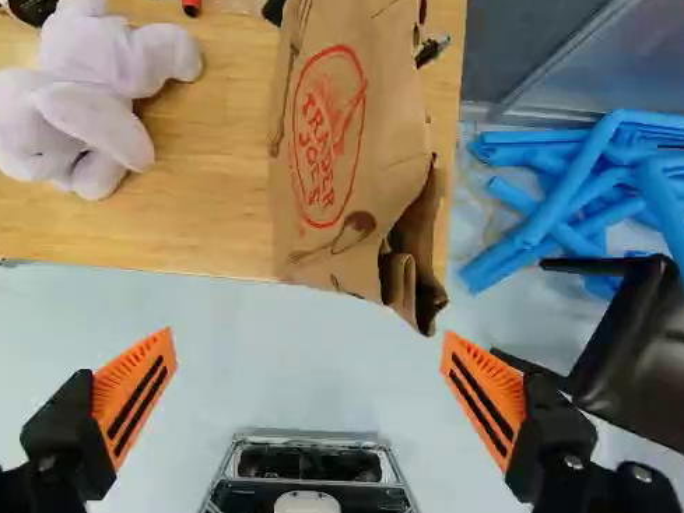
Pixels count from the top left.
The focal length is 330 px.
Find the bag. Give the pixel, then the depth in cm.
(348, 127), 32.0 centimetres

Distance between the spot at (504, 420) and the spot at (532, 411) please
About 1.1 centimetres.

